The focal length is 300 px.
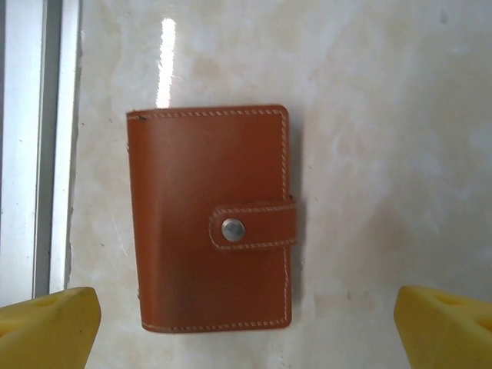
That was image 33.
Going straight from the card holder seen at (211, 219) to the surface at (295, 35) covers 9.6 centimeters.
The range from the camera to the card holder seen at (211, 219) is 13.1 centimeters.
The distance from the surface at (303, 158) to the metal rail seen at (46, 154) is 13.4 centimeters.
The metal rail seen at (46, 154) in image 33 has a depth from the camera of 15.7 centimeters.
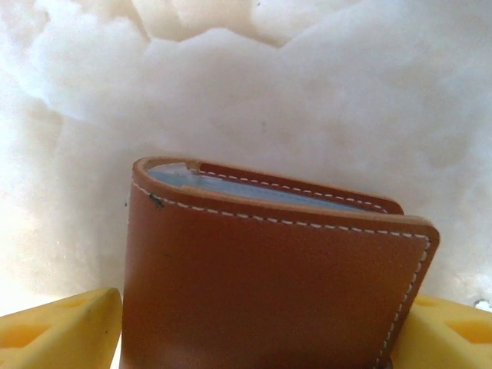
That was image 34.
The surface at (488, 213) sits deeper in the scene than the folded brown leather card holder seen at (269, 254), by 2.6 centimeters.
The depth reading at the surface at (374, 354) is 7.4 centimeters.
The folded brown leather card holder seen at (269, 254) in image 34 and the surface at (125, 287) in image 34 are 4.1 centimeters apart.
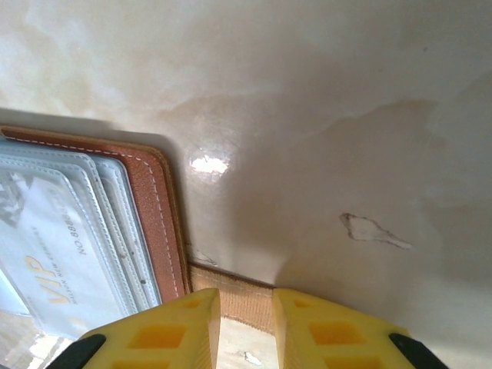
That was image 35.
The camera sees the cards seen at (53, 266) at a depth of 10.5 centimeters.
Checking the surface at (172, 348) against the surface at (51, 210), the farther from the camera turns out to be the surface at (51, 210).
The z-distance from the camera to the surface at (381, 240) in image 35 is 7.0 centimeters.
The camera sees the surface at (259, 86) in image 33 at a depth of 14.8 centimeters.
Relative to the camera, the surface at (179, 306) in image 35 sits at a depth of 7.7 centimeters.
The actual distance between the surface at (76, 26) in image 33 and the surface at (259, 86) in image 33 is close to 9.6 centimeters.
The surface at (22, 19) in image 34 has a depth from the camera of 7.9 centimeters.
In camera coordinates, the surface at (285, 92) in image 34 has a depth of 8.1 centimeters.
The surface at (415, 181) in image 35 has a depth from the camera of 6.0 centimeters.
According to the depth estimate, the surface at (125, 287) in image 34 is 7.8 centimeters from the camera.
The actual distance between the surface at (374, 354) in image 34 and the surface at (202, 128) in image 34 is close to 7.4 centimeters.
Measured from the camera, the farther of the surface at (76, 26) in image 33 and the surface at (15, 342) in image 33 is the surface at (76, 26) in image 33.
